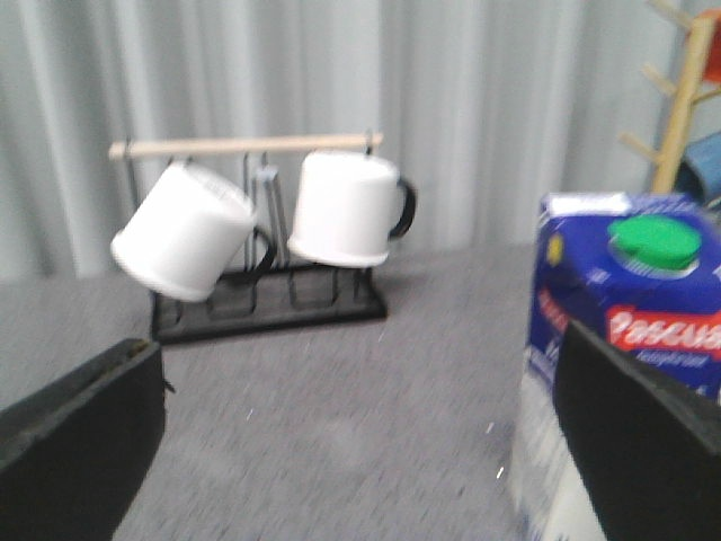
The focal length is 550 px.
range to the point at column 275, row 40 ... 60.6 cm
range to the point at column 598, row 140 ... 73.0 cm
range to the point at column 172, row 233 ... 44.1 cm
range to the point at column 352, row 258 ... 49.1 cm
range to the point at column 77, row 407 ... 8.6 cm
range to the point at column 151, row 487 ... 36.5 cm
